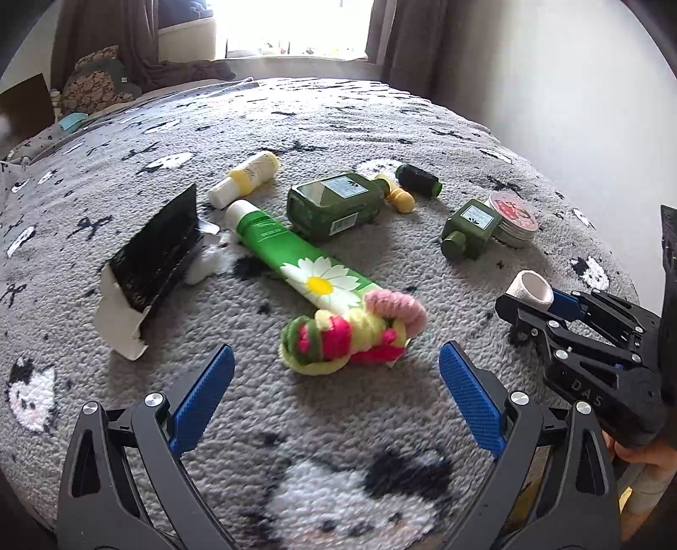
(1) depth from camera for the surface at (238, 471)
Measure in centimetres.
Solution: 8.9 cm
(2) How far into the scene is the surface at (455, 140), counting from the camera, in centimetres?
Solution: 45.9 cm
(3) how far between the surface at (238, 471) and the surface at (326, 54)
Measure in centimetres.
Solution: 243.6 cm
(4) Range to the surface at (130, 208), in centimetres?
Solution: 21.5 cm
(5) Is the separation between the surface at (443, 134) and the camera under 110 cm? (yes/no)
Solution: yes
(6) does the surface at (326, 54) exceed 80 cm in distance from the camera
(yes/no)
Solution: yes
